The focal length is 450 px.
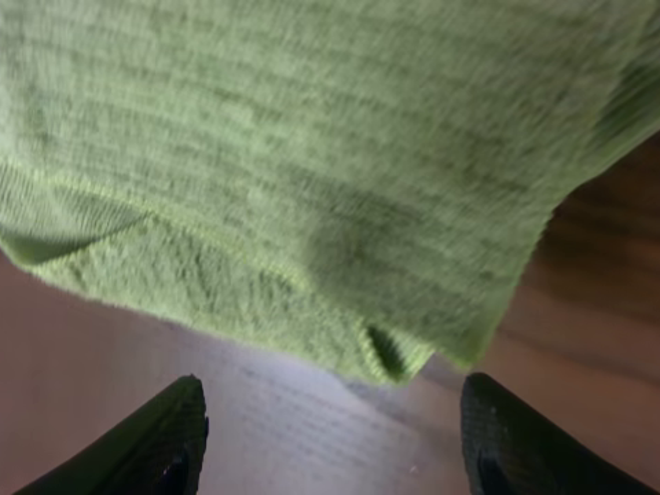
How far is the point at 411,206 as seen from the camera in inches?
3.92

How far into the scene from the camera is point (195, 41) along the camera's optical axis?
10.7 centimetres

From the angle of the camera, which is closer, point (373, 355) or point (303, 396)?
point (373, 355)

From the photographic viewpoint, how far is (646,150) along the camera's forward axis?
0.10 meters

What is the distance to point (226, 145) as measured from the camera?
11.6 cm

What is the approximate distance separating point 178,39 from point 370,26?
50mm

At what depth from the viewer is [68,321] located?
0.19 m

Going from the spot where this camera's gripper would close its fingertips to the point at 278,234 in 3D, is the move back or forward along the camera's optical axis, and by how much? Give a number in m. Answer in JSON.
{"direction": "forward", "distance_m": 0.022}

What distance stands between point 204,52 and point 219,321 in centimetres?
7.8

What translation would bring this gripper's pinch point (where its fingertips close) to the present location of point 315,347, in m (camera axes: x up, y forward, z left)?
(0.006, 0.032, 0.003)

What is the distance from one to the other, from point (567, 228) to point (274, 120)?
0.08m

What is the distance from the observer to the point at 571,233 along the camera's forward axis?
0.361 ft

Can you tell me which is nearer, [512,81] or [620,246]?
[512,81]

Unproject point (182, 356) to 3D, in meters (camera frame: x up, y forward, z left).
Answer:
(-0.043, 0.174, 0.058)

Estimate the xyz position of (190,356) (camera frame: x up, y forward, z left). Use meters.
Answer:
(-0.042, 0.172, 0.054)

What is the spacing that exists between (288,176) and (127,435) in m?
0.07

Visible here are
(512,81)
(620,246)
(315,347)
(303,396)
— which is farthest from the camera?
(303,396)

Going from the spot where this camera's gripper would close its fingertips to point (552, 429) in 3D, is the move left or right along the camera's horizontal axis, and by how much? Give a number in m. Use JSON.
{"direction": "right", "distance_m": 0.035}

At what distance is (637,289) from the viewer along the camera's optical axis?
109 mm

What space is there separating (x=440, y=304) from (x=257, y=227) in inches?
2.02

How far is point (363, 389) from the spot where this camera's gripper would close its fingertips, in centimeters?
5.5

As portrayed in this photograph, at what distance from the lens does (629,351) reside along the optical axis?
114 millimetres

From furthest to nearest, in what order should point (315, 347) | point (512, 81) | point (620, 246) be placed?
point (315, 347) > point (620, 246) > point (512, 81)

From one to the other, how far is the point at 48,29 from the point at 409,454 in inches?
6.70

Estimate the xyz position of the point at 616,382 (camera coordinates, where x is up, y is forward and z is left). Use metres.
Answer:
(-0.036, 0.118, -0.076)

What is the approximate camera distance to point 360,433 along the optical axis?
0.15 m

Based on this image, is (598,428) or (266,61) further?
(598,428)
